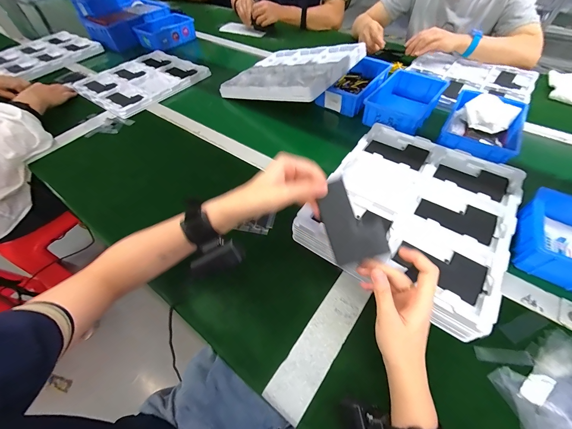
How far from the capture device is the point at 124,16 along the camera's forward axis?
109.5cm

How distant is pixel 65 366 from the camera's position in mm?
961

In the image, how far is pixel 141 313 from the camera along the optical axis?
108.8cm

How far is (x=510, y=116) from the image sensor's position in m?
0.52

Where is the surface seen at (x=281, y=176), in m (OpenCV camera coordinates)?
(-0.005, -0.045, 0.294)

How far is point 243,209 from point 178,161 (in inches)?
20.40

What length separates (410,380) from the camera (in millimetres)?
246

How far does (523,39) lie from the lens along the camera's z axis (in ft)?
2.25

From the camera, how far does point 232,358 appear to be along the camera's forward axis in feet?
1.13

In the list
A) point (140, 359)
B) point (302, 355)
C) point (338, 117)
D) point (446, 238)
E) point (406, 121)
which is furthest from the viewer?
point (140, 359)

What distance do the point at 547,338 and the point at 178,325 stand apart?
1.12 metres

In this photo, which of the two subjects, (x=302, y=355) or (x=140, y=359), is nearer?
(x=302, y=355)

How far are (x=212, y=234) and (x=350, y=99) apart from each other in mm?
493

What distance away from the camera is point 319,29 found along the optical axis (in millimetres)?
1009

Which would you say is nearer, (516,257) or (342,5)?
(516,257)

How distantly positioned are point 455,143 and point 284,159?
0.40 meters

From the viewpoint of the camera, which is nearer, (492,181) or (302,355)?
(302,355)

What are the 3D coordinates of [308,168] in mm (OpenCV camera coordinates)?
(27, -56, 299)

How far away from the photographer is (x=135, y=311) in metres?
1.08

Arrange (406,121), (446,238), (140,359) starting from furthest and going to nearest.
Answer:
(140,359) > (406,121) > (446,238)

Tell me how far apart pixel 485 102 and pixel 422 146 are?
200mm

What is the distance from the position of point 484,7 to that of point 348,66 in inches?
22.90

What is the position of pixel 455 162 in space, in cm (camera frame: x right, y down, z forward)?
(31.3, -9.7, 45.6)
